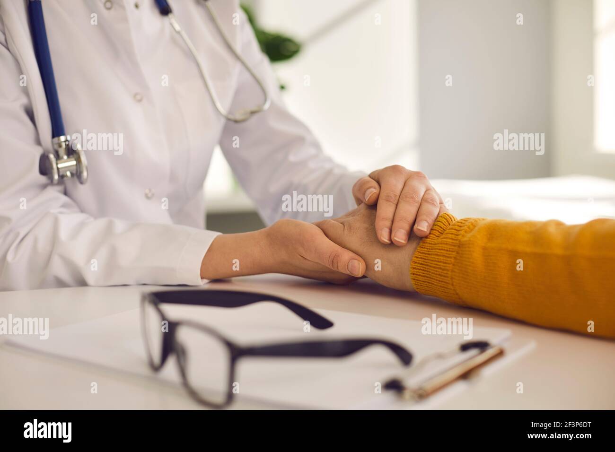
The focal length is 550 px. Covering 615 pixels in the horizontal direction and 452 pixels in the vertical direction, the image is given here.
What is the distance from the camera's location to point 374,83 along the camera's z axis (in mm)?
3355

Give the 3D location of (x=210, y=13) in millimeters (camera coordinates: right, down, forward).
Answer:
(-195, -425, 1102)

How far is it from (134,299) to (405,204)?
1.08 feet

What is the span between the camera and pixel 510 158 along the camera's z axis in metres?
3.21

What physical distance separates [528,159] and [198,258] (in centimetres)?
291

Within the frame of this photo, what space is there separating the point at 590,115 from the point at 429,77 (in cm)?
97

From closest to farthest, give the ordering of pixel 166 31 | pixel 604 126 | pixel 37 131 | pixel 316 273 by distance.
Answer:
pixel 316 273 < pixel 37 131 < pixel 166 31 < pixel 604 126

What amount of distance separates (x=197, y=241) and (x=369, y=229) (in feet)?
0.74

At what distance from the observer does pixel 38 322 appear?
1.77 ft

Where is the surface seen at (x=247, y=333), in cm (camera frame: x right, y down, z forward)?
(-5, 9, 46)

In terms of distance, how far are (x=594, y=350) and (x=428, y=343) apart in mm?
130

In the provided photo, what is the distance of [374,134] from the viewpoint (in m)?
3.39

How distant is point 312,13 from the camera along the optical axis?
3260 millimetres

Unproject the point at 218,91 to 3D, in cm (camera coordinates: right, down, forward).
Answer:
(-18, -27, 109)

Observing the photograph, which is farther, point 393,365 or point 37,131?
point 37,131

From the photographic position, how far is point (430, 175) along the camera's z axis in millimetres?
3406

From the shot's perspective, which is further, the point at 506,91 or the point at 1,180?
the point at 506,91

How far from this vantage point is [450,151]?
10.9ft

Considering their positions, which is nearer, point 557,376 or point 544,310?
point 557,376

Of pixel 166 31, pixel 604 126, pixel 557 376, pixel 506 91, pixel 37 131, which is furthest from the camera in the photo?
pixel 506 91

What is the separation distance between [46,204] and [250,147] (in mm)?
527

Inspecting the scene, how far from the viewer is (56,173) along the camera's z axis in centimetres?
77

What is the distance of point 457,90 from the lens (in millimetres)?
3281
